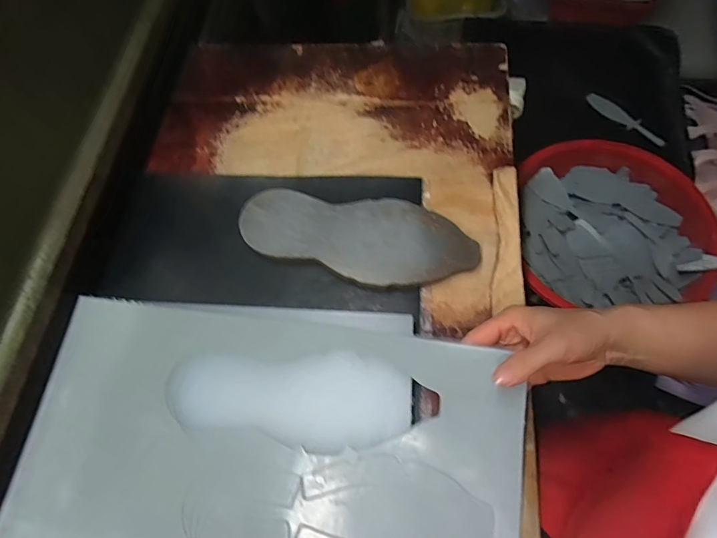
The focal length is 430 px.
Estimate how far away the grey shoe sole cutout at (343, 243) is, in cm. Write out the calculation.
Endpoints: (239, 229), (480, 250)
Physical size ≈ 28.2 cm
Apparent size = √((480 − 239)² + (250 − 229)²) = 242 px
Depth = focal length × physical size ÷ apparent size = 430 × 28.2 ÷ 242 = 50.1 cm
